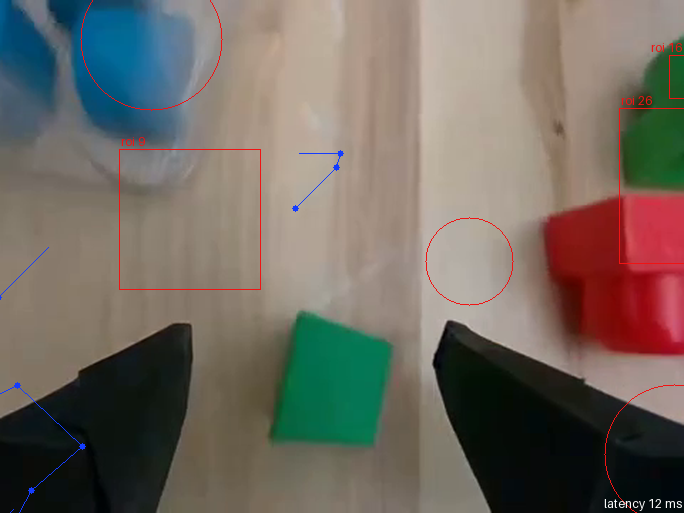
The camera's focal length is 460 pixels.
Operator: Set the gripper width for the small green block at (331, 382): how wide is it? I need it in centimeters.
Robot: ~2.7 centimetres
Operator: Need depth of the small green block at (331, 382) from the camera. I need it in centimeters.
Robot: ~11.9 centimetres
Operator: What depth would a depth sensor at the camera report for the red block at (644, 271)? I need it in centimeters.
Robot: ~10.5 centimetres
